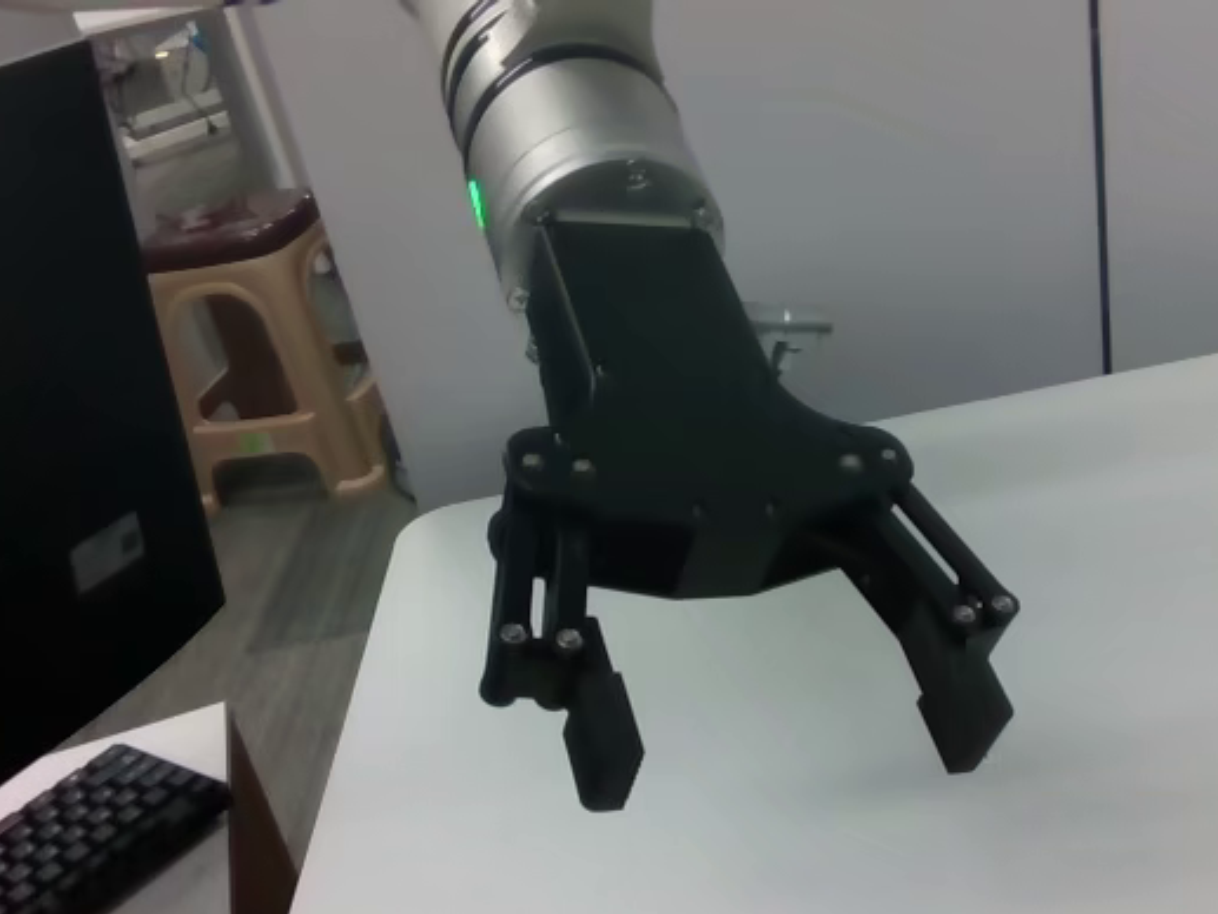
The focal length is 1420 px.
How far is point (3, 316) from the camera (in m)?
0.731
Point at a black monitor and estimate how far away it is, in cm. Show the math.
Position in the image: (74, 571)
Edges: (76, 45), (76, 729)
Span in the image = 729 - 45 = 684 px
True span ≈ 38.3 cm
Distance from the camera = focal length * true span / span in the image = 1420 * 38.3 / 684 = 79.5 cm
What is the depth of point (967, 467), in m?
0.677
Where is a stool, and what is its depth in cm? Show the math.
Position in the image: (250, 248)
Edges: (231, 204), (292, 451)
Span in the image = sqrt((292 - 231)^2 + (451 - 204)^2) = 254 px
True span ≈ 42.8 cm
Distance from the camera = focal length * true span / span in the image = 1420 * 42.8 / 254 = 239.3 cm
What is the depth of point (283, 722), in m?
2.011
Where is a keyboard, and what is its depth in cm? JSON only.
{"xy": [95, 837], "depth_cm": 86.9}
